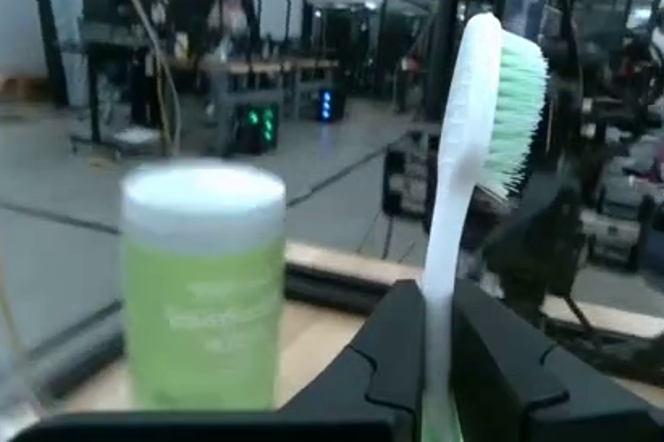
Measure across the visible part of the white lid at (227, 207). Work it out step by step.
Physical span ≈ 9.8 cm
Edges: (123, 207), (285, 207)
Span in pixels = 285 − 123 = 162 px
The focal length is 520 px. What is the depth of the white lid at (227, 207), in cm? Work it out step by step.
Depth = focal length × physical span ÷ span in pixels = 520 × 9.8 ÷ 162 = 31.5 cm
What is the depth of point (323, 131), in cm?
559.8
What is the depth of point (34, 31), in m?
5.345
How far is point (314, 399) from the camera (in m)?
0.061
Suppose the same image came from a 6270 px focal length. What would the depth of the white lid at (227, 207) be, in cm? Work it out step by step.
Depth = focal length × physical span ÷ span in pixels = 6270 × 9.8 ÷ 162 = 379.3 cm
